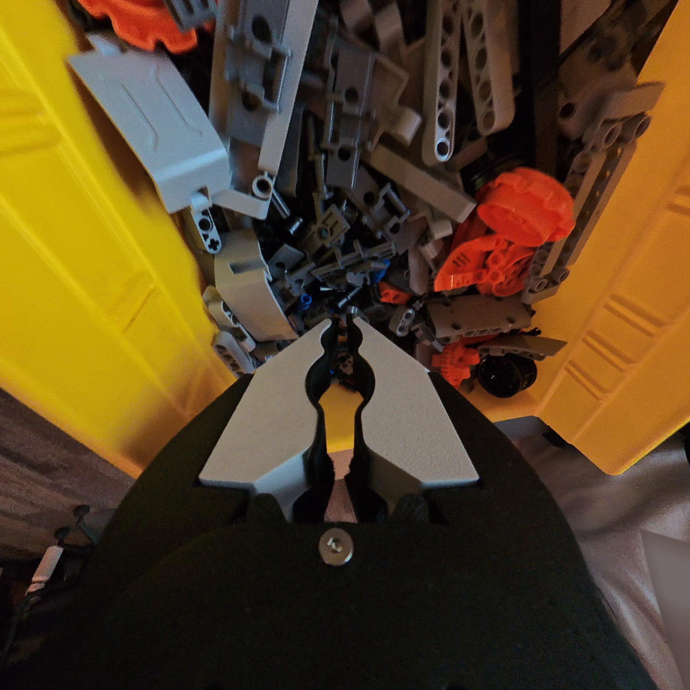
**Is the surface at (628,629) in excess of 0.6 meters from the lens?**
no

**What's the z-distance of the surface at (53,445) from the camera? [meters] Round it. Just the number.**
1.33

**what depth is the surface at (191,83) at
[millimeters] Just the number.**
91

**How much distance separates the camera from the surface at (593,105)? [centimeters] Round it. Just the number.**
11

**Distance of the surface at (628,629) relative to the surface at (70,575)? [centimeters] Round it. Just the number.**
297

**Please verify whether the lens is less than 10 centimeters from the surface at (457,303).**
no

